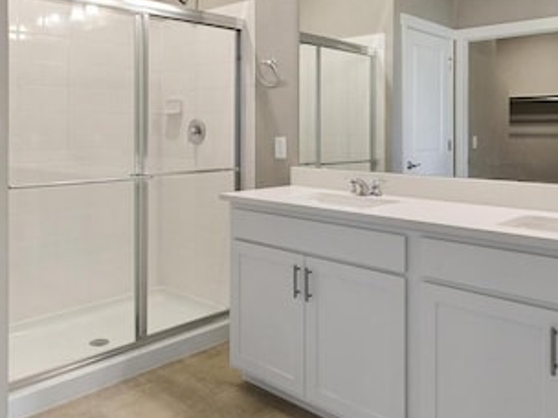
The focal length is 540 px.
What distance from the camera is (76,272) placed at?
3.09 metres

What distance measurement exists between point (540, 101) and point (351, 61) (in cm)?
85

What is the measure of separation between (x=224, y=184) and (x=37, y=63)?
4.03 ft

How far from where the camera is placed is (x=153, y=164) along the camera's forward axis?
2.89 meters

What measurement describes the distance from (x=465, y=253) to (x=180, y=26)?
1966 millimetres

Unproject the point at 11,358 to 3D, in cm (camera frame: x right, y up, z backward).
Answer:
(-129, -72, -252)

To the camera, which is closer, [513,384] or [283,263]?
[513,384]

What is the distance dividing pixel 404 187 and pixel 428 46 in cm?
62

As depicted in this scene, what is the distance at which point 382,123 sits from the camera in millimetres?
2547

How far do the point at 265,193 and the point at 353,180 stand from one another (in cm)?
42

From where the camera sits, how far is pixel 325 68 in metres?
2.77

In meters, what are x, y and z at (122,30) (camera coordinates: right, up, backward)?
(-0.82, 0.93, -2.66)

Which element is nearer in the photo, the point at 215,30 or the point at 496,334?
the point at 496,334

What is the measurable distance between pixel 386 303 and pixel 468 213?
441mm

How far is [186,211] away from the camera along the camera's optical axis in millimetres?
3202

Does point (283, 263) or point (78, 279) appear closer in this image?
point (283, 263)

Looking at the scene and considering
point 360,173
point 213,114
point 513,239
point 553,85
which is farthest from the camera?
point 213,114

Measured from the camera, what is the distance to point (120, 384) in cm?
252

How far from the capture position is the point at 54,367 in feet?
7.86

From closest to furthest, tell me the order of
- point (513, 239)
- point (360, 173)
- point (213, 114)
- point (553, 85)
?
1. point (513, 239)
2. point (553, 85)
3. point (360, 173)
4. point (213, 114)

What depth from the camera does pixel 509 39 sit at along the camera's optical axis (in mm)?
2209

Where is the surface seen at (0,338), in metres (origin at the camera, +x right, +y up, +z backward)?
(-1.04, -0.48, -1.95)

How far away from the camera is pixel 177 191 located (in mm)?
3150
